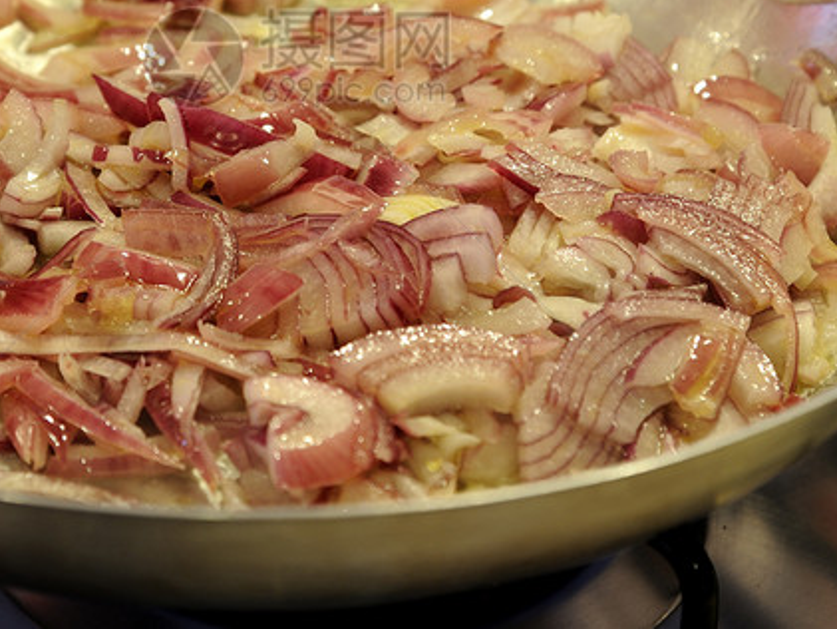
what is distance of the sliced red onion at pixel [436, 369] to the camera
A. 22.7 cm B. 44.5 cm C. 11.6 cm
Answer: B
